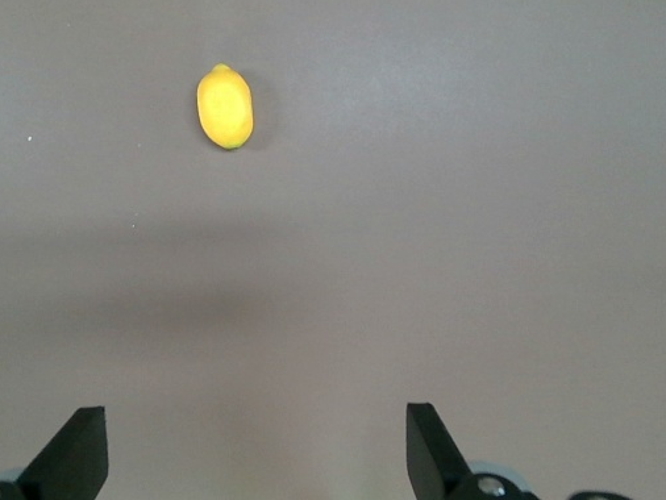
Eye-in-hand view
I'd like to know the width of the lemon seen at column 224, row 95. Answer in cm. roughly 5.7 cm
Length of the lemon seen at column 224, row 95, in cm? roughly 9.3 cm
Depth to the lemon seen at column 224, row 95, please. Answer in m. roughly 0.546 m
